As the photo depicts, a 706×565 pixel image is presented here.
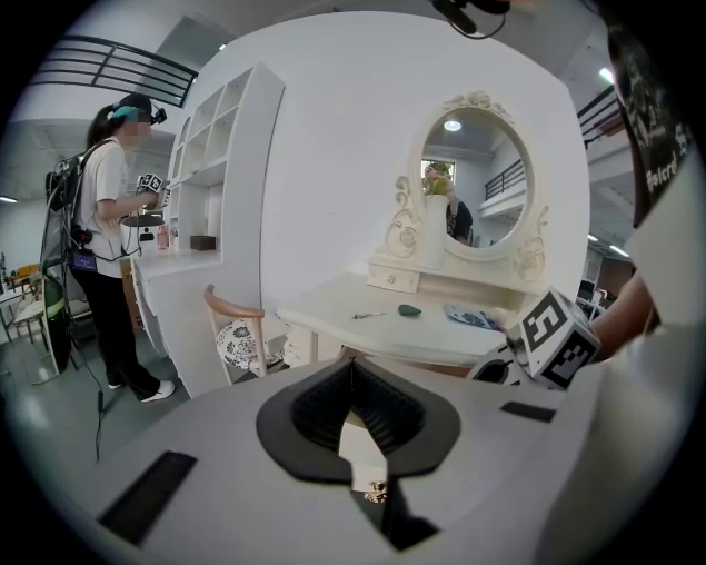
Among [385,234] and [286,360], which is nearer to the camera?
[286,360]

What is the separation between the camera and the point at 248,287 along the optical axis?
0.874 m

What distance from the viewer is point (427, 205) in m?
0.497

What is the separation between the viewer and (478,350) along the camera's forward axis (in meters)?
0.255

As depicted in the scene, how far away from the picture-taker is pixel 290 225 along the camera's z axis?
0.800 metres

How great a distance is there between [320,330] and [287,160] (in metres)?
0.887

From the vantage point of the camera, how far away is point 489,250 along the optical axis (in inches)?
20.24

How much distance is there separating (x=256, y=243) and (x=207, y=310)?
449 mm

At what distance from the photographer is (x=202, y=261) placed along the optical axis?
0.658 m

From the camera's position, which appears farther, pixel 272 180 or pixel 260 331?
pixel 272 180

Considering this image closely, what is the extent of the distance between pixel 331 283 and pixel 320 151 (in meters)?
0.628

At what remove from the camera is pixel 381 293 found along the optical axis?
20.24 inches

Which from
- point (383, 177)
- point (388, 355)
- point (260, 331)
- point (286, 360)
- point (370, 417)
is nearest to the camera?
point (370, 417)

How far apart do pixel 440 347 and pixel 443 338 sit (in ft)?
0.104

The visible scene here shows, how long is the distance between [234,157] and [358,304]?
87.6 cm

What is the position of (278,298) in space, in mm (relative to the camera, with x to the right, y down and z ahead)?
(-438, 96, 936)

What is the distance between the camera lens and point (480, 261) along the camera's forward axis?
53.9cm

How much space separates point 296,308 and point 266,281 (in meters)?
0.722

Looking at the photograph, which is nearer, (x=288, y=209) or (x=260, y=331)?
(x=260, y=331)

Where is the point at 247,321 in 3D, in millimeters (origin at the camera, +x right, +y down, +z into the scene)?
(-554, 210, 785)

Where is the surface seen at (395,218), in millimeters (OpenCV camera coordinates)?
(162, -245, 607)

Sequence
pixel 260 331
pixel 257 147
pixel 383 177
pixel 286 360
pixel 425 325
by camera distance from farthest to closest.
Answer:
pixel 257 147 > pixel 383 177 > pixel 260 331 > pixel 286 360 > pixel 425 325

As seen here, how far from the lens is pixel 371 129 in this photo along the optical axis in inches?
21.84
